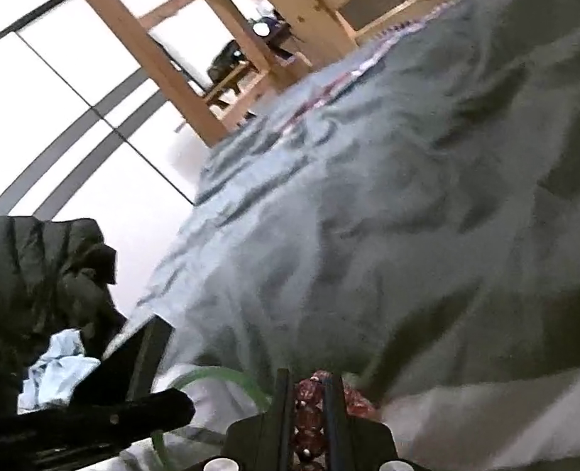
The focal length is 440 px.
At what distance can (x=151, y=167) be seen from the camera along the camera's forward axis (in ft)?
8.13

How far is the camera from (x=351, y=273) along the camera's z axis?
309 millimetres

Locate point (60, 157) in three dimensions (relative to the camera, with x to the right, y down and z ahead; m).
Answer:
(-1.237, -0.444, 2.123)

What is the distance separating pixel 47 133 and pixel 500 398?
248.5 cm

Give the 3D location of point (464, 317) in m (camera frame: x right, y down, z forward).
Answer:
(0.084, 0.038, 0.196)

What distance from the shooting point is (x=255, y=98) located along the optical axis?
954 millimetres

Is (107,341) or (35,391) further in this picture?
(107,341)

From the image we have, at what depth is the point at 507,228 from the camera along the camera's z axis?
23.7cm

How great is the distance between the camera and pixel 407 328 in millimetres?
234

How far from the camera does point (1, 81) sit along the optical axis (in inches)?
77.46

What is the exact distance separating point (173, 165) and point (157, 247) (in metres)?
0.53

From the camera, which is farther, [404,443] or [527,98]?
[527,98]

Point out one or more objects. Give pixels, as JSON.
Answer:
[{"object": "pink-red beaded bracelet", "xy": [309, 447]}]

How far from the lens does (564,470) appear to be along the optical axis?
11.6cm

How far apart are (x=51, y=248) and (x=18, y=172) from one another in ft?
2.88

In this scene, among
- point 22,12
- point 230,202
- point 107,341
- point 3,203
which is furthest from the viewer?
point 22,12

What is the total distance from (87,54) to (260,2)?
1.10 metres

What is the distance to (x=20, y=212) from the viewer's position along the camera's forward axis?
1.92 m
